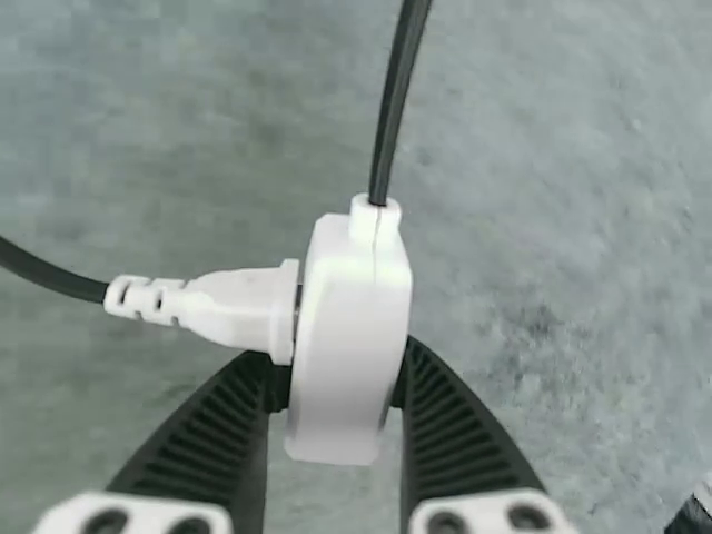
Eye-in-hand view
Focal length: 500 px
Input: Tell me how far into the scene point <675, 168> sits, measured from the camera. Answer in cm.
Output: I'd say 23 cm.
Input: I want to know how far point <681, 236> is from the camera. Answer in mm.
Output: It's roughly 231 mm from the lens.
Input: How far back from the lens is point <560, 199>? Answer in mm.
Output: Looks like 216 mm.
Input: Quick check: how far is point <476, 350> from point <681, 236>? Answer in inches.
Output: approx 5 in
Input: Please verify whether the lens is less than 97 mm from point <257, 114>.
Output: No.
